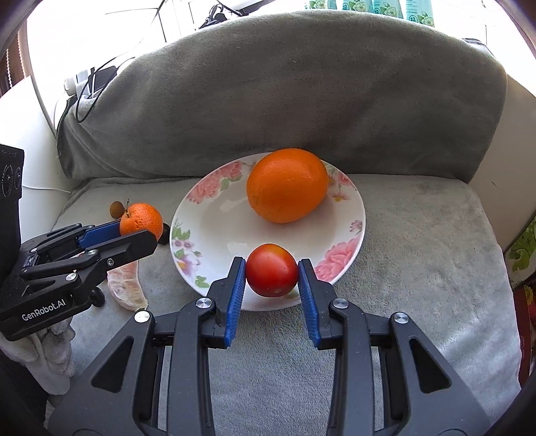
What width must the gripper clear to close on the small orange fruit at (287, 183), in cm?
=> Somewhere near 7.3 cm.
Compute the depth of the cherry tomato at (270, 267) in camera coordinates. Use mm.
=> Roughly 109 mm.
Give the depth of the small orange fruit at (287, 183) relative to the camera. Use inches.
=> Its depth is about 6.4 in.
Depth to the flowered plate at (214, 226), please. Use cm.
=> I'd estimate 20.4 cm.
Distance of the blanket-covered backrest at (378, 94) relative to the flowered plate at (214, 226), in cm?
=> approx 21.2 cm
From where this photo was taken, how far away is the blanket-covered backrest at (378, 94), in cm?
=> Roughly 15.7 cm.
